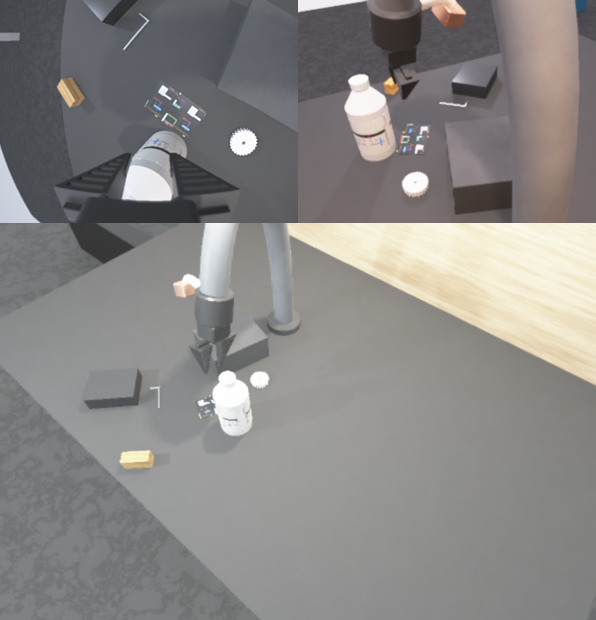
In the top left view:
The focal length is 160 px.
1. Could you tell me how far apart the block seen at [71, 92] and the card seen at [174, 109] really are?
19.5 cm.
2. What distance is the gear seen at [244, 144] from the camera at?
20.8 cm.
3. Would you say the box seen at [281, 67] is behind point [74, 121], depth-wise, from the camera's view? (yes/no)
No.
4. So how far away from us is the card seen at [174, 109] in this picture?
24.6 cm.
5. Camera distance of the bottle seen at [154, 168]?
16.4 cm.
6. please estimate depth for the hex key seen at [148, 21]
22.5 cm.
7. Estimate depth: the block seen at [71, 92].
28.4 cm.
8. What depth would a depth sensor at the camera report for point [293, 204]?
19.8 cm.
